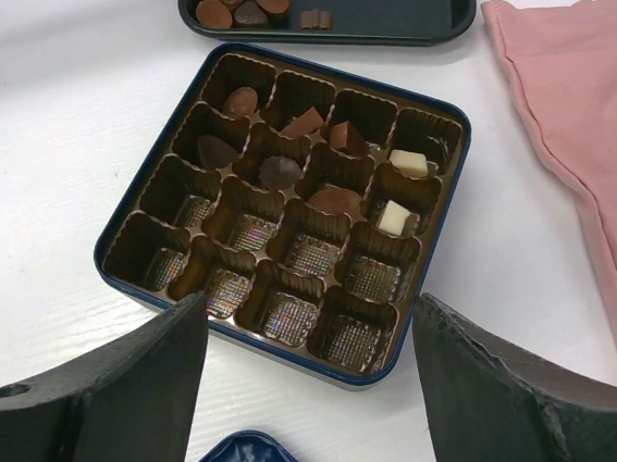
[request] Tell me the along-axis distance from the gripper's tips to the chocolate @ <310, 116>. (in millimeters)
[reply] 203 millimeters
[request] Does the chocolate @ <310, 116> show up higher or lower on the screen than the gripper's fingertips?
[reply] higher
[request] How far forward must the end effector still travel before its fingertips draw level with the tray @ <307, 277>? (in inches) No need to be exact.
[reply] 3 inches
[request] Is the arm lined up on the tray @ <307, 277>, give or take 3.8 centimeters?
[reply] no
